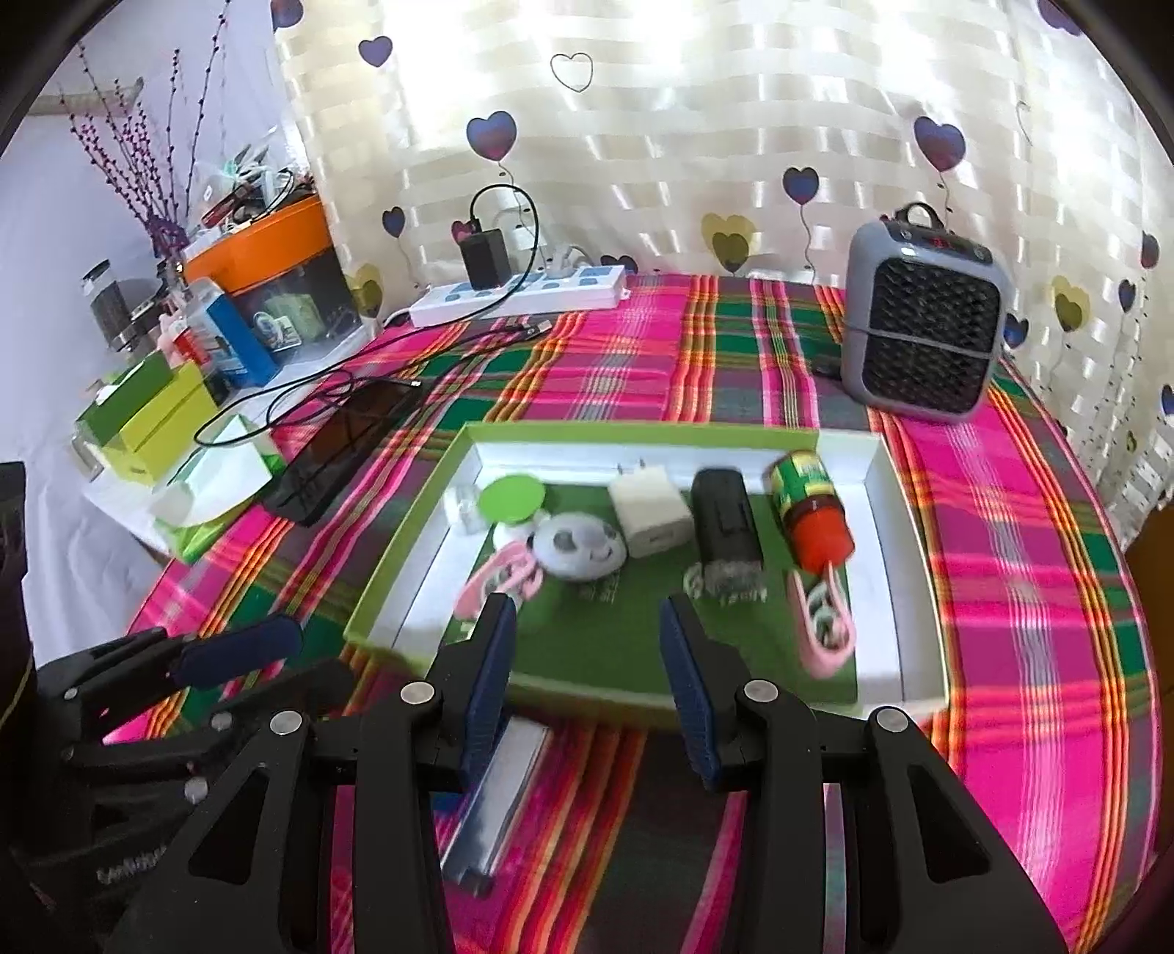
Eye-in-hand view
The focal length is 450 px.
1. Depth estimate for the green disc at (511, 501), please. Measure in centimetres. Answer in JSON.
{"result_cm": 21.3}
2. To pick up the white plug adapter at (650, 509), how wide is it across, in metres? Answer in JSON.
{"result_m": 0.033}
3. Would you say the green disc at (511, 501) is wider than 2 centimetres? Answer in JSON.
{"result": true}
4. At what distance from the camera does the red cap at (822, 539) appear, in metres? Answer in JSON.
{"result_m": 0.175}
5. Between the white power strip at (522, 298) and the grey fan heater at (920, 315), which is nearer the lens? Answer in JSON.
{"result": "grey fan heater"}
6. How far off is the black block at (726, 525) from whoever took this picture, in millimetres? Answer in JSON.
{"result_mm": 191}
